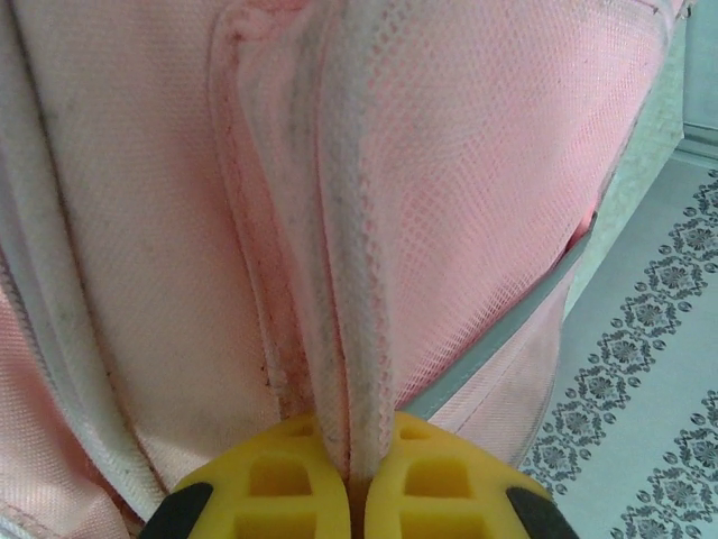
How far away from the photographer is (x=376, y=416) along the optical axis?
7.0 cm

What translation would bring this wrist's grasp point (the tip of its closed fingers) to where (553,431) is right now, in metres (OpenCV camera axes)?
(0.290, 0.194, 0.537)

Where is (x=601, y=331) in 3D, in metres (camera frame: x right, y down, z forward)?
(0.359, 0.084, 0.628)

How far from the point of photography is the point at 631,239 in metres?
0.636

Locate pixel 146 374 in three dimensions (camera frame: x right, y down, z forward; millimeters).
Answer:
(-44, 21, 93)

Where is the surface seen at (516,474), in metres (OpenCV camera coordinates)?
(0.025, 0.030, 0.066)

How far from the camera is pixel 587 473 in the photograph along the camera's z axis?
596mm

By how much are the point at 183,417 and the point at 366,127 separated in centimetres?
7.6

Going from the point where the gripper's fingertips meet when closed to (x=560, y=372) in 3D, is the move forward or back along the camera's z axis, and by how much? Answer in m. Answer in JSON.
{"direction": "forward", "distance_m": 0.550}

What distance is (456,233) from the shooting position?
86mm

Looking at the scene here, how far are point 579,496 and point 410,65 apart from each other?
697 mm

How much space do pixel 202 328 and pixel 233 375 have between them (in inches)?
0.50

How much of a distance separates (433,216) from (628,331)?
2.151 ft

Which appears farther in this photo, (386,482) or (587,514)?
(587,514)

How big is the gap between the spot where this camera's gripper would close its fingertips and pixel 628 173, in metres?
0.515

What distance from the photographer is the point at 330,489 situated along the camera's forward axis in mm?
63

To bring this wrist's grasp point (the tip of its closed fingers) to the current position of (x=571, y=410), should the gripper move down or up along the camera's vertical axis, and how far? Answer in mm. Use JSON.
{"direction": "down", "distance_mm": 161}

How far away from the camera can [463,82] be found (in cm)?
7.1

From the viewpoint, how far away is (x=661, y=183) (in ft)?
2.077

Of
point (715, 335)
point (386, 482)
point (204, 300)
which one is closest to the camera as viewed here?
point (386, 482)

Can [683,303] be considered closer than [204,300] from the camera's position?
No

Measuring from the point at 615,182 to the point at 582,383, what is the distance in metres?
0.303

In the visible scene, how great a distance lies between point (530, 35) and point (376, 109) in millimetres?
41

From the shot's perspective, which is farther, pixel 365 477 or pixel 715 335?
pixel 715 335

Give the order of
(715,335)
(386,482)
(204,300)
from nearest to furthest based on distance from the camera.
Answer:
(386,482), (204,300), (715,335)

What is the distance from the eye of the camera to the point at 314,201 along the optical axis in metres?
0.063

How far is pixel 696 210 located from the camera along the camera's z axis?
60.1 cm
